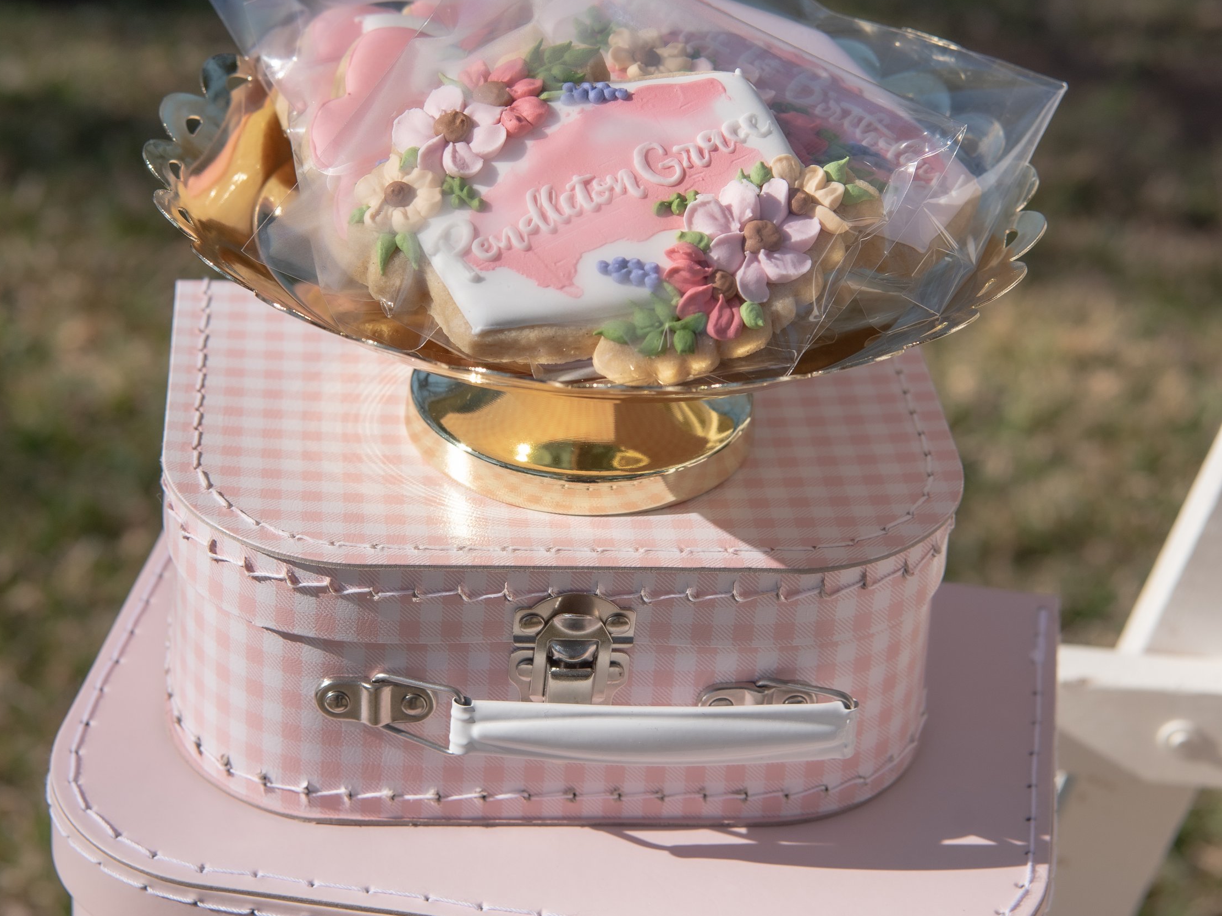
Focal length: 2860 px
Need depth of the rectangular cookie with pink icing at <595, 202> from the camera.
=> approx. 77.9 centimetres
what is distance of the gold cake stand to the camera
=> approx. 84.5 centimetres
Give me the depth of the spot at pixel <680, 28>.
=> approx. 82.1 centimetres
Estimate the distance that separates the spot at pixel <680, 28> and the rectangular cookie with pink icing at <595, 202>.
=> approx. 7.2 centimetres
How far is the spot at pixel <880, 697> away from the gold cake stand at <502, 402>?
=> approx. 14.6 centimetres
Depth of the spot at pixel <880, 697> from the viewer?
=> approx. 86.2 centimetres
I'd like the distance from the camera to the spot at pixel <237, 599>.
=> approx. 83.5 centimetres
